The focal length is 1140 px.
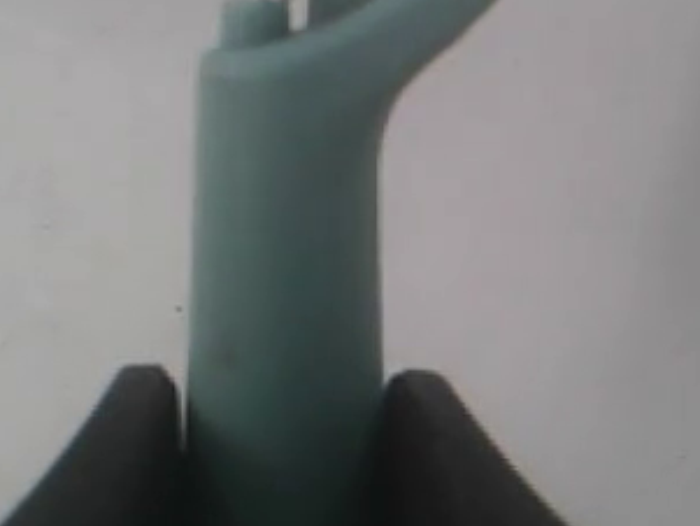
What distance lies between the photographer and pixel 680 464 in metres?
0.248

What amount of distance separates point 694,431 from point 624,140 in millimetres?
62

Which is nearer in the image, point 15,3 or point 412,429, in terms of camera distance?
point 412,429

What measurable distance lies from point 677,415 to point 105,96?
13.6cm

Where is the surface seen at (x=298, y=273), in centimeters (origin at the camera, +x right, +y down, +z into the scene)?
(-0.5, 0.1, 10.9)

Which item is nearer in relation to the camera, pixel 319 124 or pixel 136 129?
pixel 319 124

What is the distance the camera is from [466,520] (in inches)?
3.57

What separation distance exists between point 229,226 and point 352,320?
1.5cm

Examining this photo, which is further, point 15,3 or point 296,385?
point 15,3

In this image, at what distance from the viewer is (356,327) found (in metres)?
0.113

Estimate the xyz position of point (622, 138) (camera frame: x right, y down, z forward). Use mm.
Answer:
(56, -26, 242)

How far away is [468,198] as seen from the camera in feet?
0.790

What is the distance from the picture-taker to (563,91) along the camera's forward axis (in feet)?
0.790

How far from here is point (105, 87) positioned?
232 millimetres

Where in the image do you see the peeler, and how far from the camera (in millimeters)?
(282, 212), 108 millimeters

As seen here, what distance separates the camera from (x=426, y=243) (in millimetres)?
241

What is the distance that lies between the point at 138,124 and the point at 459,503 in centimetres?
15.7

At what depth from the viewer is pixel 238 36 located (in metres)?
0.110
